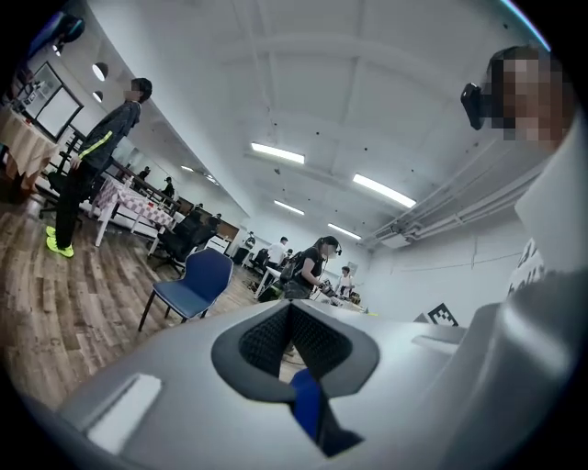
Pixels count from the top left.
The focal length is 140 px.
What's the z-distance of the spot at pixel x=236, y=202 from the camera (m)? Format: JSON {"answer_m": 5.09}
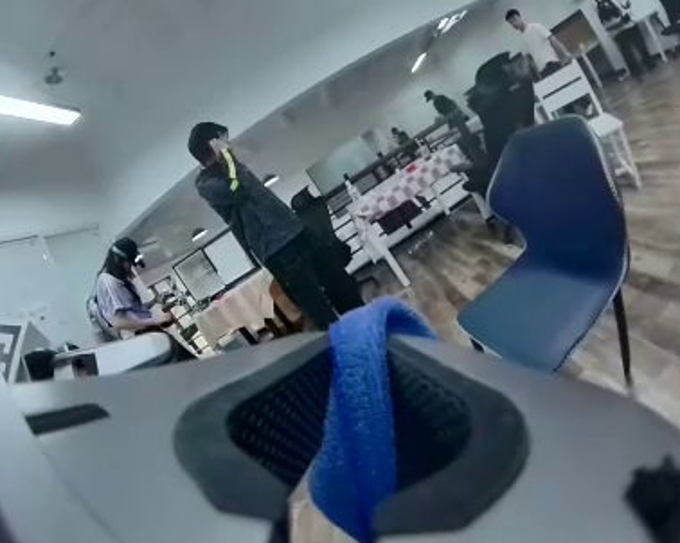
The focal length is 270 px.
What's the z-distance of the spot at pixel x=558, y=326 from the camera (m)? Format: JSON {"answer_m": 0.56}
